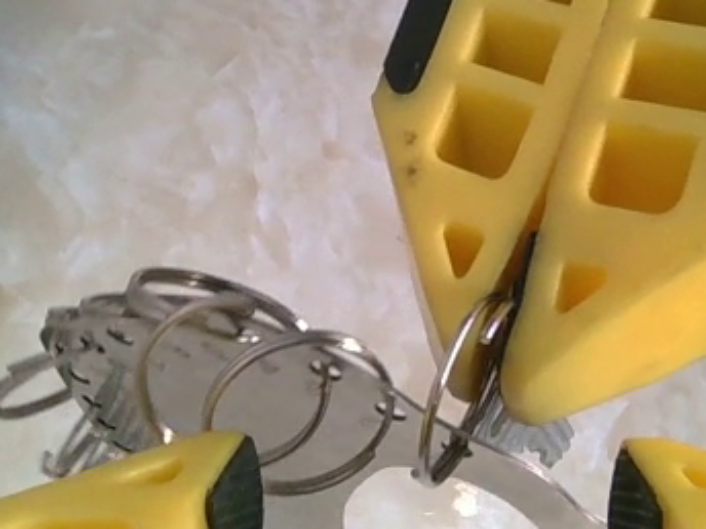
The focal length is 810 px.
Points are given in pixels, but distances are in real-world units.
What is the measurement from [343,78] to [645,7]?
1.174 ft

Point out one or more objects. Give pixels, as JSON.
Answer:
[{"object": "large thin grey metal keyring", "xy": [557, 499]}, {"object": "small silver split ring", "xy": [454, 390]}]

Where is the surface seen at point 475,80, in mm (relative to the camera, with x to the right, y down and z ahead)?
(15, -23, 98)

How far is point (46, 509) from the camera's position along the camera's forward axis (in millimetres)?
78

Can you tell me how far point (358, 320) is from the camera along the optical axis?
36.8 centimetres

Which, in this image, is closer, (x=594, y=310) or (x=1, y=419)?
(x=594, y=310)

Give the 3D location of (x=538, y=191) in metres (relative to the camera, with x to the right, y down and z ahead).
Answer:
(0.022, -0.009, 0.094)

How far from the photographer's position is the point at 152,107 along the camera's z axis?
38.3cm

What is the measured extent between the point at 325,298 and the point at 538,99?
27.6 centimetres

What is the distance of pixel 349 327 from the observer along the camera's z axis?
0.364 meters

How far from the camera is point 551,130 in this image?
9.4 centimetres

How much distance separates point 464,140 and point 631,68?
2.3cm

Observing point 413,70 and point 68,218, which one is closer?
point 413,70

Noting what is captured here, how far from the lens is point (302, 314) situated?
0.360m

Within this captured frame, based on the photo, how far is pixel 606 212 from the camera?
90 mm

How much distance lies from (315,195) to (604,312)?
1.018 feet

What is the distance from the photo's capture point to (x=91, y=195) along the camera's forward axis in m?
0.349

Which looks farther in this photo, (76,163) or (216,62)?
(216,62)
